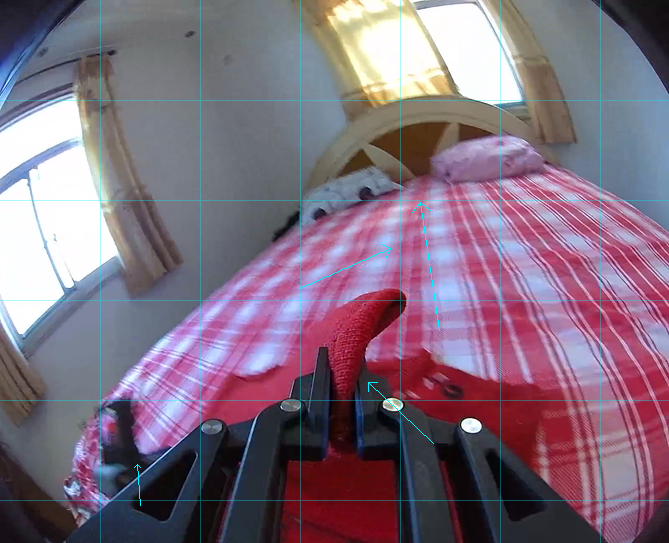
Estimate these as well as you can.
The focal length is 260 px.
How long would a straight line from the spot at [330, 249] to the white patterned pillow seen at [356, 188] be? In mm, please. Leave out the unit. 595
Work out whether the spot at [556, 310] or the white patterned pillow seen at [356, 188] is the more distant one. white patterned pillow seen at [356, 188]
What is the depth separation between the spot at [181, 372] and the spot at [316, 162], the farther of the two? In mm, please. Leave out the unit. 1251
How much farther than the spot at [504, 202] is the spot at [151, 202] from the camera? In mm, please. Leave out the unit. 545
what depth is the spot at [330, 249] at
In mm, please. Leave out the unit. 852
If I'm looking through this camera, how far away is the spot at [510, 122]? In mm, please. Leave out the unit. 1029
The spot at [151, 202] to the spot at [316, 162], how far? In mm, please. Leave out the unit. 1188
